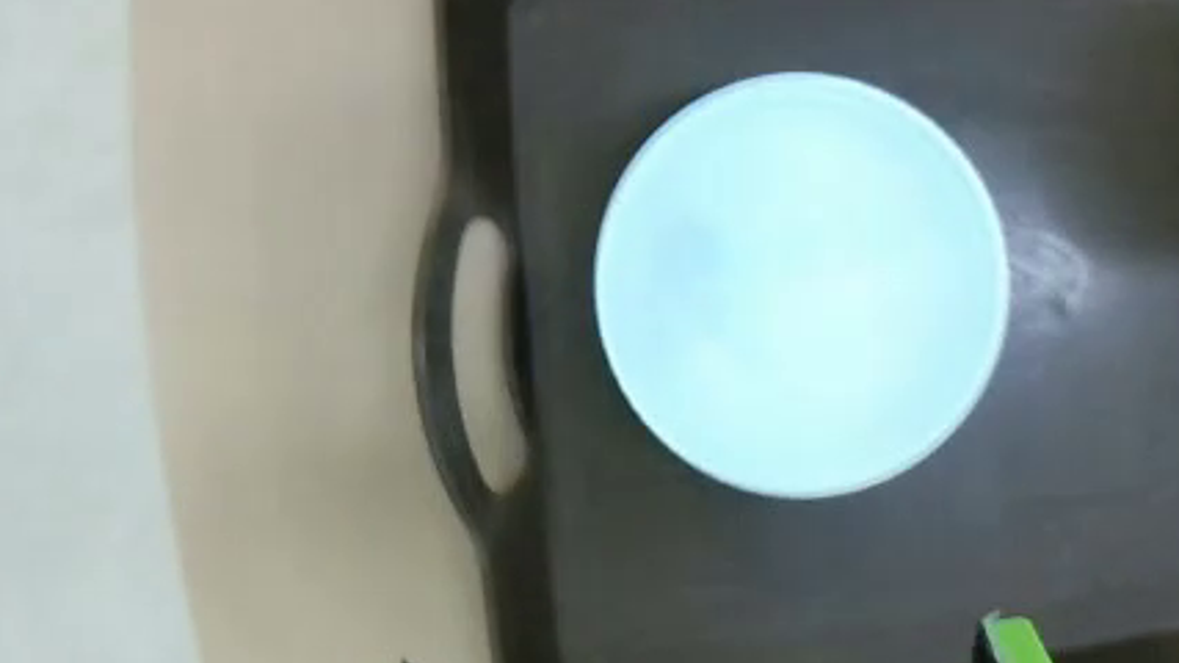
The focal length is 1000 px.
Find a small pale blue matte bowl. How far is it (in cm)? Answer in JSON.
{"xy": [802, 258], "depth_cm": 30.9}
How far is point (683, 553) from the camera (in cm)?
33.0
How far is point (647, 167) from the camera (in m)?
0.306
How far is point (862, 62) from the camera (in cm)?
32.3
